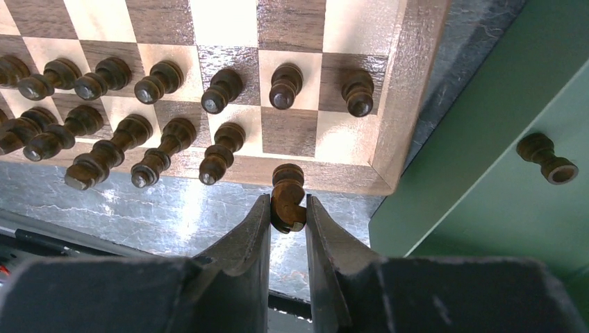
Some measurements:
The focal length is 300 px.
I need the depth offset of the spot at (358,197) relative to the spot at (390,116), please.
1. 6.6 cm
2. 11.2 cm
1. 6.6 cm
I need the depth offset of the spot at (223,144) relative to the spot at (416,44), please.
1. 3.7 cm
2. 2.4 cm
2. 2.4 cm
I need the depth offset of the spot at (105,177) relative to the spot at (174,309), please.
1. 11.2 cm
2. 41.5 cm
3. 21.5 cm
1. 11.2 cm
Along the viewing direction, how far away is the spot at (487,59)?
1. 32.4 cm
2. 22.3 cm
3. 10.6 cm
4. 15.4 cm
4. 15.4 cm
